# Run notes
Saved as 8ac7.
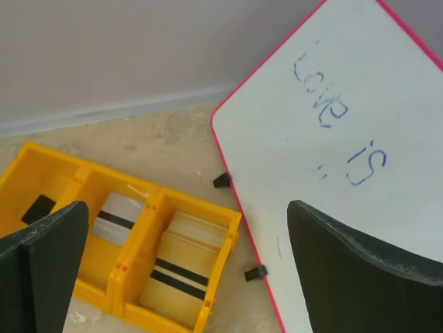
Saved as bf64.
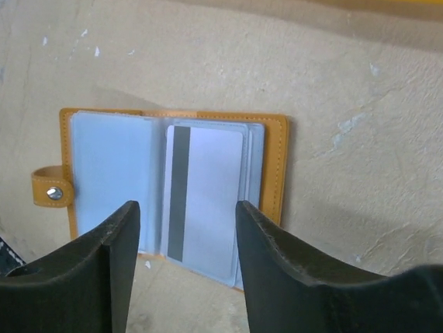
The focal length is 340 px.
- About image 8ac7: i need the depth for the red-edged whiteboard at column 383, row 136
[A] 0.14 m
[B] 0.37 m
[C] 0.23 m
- [B]
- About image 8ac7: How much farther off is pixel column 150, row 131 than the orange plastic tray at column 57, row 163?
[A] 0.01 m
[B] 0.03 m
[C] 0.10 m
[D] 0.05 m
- [C]
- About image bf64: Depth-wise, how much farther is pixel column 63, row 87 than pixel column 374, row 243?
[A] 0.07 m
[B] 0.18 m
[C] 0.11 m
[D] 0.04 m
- [C]
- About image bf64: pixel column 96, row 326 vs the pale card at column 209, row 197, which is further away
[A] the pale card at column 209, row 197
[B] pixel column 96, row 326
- [A]
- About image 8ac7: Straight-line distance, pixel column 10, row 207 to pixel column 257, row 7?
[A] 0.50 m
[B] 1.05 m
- [A]
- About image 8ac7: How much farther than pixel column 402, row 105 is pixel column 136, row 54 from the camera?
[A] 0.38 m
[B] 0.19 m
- [B]
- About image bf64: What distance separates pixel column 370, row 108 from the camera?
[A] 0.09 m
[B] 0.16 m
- [B]
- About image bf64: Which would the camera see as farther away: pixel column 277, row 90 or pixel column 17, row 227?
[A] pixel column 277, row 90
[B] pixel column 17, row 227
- [B]
